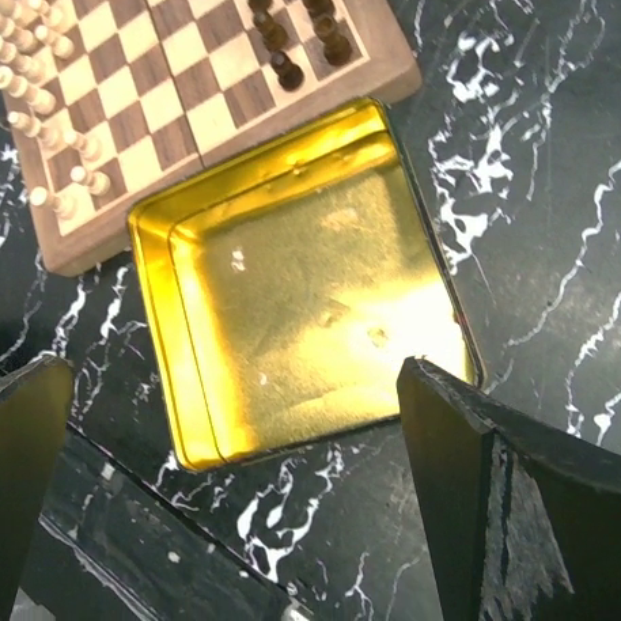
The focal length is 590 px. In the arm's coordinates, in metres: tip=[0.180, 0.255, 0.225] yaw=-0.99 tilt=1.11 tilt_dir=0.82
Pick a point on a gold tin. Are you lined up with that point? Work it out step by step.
Gold tin: at (298, 294)
Where the gripper would land if lowered straight down: (404, 392)
Gap right in the picture ≈ -0.061 m
Gap up in the picture ≈ 0.062 m
Picture right, in the arm's axes = (cos(yaw), sin(yaw)) = (cos(-0.99), sin(-0.99)) = (0.549, -0.836)
Picture up, in the arm's axes = (-sin(yaw), cos(yaw)) = (0.836, 0.549)
Move = gap right × picture right + gap up × picture up = -0.061 × (0.549, -0.836) + 0.062 × (0.836, 0.549) = (0.018, 0.085) m
Goal = tip + move = (0.180, 0.255) + (0.018, 0.085) = (0.198, 0.340) m
Length of the move = √(0.018² + 0.085²) = 0.087 m
Lined up (within 0.02 m)? 0.087 ≥ 0.02, so no
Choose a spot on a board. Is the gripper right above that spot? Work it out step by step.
Board: at (162, 87)
Where the gripper would land if lowered straight down: (404, 392)
Gap right in the picture ≈ -0.147 m
Gap up in the picture ≈ 0.210 m
Picture right, in the arm's axes = (cos(yaw), sin(yaw)) = (cos(-0.99), sin(-0.99)) = (0.549, -0.836)
Picture up, in the arm's axes = (-sin(yaw), cos(yaw)) = (0.836, 0.549)
Move = gap right × picture right + gap up × picture up = -0.147 × (0.549, -0.836) + 0.210 × (0.836, 0.549) = (0.095, 0.238) m
Goal = tip + move = (0.180, 0.255) + (0.095, 0.238) = (0.275, 0.493) m
Length of the move = √(0.095² + 0.238²) = 0.256 m
Lined up (within 0.02 m)? 0.256 ≥ 0.02, so no
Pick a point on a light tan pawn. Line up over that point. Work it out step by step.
Light tan pawn: at (50, 37)
Where the gripper would land if lowered straight down: (404, 392)
Gap right in the picture ≈ -0.233 m
Gap up in the picture ≈ 0.262 m
Picture right, in the arm's axes = (cos(yaw), sin(yaw)) = (cos(-0.99), sin(-0.99)) = (0.549, -0.836)
Picture up, in the arm's axes = (-sin(yaw), cos(yaw)) = (0.836, 0.549)
Move = gap right × picture right + gap up × picture up = -0.233 × (0.549, -0.836) + 0.262 × (0.836, 0.549) = (0.091, 0.339) m
Goal = tip + move = (0.180, 0.255) + (0.091, 0.339) = (0.271, 0.594) m
Length of the move = √(0.091² + 0.339²) = 0.351 m
Lined up before the move (within 0.02 m)? 0.351 ≥ 0.02, so no
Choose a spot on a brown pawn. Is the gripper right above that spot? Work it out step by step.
Brown pawn: at (339, 49)
Where the gripper would land if lowered straight down: (404, 392)
Gap right in the picture ≈ -0.019 m
Gap up in the picture ≈ 0.199 m
Picture right, in the arm's axes = (cos(yaw), sin(yaw)) = (cos(-0.99), sin(-0.99)) = (0.549, -0.836)
Picture up, in the arm's axes = (-sin(yaw), cos(yaw)) = (0.836, 0.549)
Move = gap right × picture right + gap up × picture up = -0.019 × (0.549, -0.836) + 0.199 × (0.836, 0.549) = (0.156, 0.125) m
Goal = tip + move = (0.180, 0.255) + (0.156, 0.125) = (0.336, 0.380) m
Length of the move = √(0.156² + 0.125²) = 0.200 m
Lined up (within 0.02 m)? 0.200 ≥ 0.02, so no
